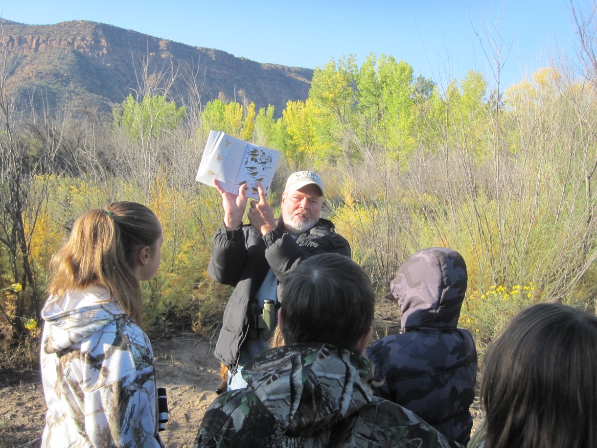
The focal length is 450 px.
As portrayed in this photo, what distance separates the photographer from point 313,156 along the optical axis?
30622 millimetres

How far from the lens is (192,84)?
236 inches

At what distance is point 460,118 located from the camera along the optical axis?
4357 millimetres

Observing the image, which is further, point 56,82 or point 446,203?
point 56,82

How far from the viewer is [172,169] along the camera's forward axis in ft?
21.6

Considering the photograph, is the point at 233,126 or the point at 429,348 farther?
the point at 233,126

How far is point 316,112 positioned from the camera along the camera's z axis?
1215 inches

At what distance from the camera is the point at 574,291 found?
4458mm

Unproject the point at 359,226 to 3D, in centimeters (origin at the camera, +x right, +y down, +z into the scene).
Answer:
(89, 4, 657)

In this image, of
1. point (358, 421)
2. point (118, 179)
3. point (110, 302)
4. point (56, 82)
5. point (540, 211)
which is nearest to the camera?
point (358, 421)

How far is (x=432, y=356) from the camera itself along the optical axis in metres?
1.48

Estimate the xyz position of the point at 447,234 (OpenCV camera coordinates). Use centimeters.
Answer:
(165, 12, 504)

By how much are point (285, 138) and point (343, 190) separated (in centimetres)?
2682

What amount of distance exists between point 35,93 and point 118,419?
4630 cm

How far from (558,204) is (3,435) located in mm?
4960

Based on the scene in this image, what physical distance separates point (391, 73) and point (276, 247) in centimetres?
2410

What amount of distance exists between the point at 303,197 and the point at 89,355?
5.34ft

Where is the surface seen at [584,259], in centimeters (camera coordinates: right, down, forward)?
(274, 34, 437)

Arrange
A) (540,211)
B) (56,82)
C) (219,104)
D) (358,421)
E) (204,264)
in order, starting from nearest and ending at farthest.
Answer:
(358,421)
(540,211)
(204,264)
(219,104)
(56,82)

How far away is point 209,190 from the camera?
6440 mm

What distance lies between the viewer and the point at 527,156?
4.24m

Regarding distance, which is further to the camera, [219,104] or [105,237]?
[219,104]

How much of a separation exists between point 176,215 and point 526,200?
376 centimetres
